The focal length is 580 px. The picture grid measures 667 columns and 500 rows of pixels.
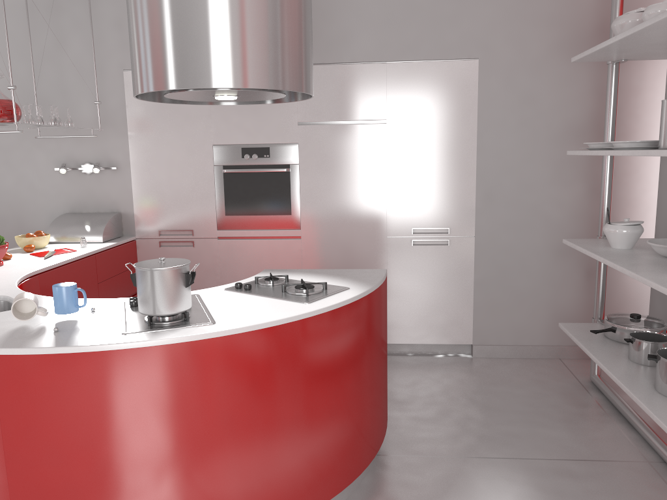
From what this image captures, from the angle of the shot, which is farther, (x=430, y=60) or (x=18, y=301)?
(x=430, y=60)

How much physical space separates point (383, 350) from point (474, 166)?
1723 millimetres

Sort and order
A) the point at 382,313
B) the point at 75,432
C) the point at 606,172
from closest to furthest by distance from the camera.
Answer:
the point at 75,432 → the point at 382,313 → the point at 606,172

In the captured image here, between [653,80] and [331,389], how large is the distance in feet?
9.86

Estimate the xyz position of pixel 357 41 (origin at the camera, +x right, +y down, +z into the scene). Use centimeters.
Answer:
(16, -137, 380)

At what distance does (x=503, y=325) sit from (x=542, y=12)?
6.82ft

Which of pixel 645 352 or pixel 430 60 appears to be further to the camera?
pixel 430 60

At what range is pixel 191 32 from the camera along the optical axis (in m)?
1.78

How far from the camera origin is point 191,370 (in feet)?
6.09

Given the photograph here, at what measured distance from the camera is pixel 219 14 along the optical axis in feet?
5.81

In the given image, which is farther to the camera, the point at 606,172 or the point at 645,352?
the point at 606,172

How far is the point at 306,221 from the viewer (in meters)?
4.03

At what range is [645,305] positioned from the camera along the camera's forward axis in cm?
393

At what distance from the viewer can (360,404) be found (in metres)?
2.41

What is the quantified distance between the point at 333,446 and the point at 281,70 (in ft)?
4.65

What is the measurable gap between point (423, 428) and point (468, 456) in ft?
1.10

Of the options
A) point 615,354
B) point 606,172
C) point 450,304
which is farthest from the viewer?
point 450,304

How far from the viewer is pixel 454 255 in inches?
157

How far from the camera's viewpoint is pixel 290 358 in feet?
6.72

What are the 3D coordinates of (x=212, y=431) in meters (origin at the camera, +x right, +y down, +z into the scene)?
(-0.40, 0.60, 1.92)

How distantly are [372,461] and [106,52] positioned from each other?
317 cm

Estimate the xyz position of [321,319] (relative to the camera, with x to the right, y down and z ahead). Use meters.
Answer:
(-0.04, 0.26, 2.13)

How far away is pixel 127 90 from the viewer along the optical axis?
13.1 feet
